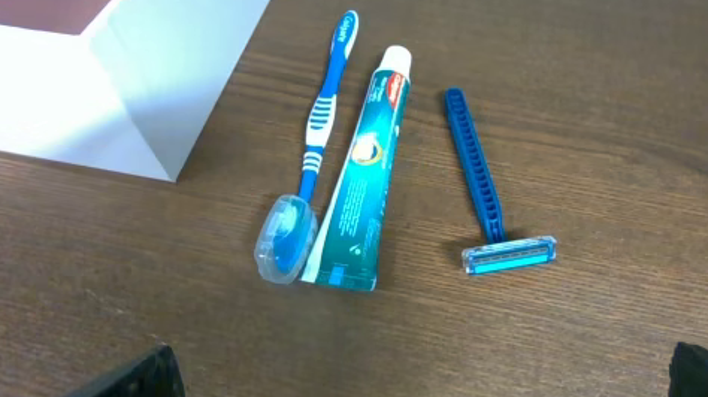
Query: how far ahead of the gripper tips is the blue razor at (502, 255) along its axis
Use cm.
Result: 11.7
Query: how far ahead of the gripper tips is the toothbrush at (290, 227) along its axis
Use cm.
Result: 11.8
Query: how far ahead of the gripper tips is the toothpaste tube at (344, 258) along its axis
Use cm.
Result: 11.6
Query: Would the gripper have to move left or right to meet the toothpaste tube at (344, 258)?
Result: left
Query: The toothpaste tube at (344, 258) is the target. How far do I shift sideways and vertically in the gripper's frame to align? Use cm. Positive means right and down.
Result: [-3.2, 4.6]
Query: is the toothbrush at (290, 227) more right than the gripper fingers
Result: nope
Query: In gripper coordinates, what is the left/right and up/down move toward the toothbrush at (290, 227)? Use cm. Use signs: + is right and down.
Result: [-5.5, 3.1]
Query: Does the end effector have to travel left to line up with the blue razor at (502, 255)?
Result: nope
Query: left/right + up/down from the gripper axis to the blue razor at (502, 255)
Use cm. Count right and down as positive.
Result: [3.9, 4.4]
